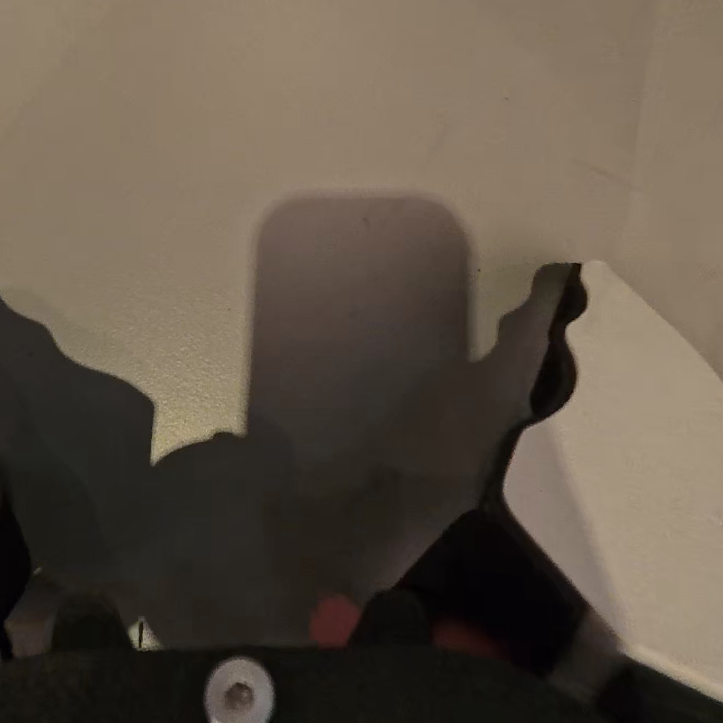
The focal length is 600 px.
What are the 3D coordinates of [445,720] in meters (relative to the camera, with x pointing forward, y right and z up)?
(0.056, 0.006, -0.028)

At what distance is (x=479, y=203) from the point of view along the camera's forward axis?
14.2 centimetres

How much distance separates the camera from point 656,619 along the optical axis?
0.070 metres

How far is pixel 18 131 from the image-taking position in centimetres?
12.3

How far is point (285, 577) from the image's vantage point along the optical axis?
132mm

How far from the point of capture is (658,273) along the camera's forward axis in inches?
5.85

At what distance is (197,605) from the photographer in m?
0.129

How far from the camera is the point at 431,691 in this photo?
5.7 centimetres

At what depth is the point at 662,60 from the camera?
151mm

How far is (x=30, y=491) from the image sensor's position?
0.403 ft
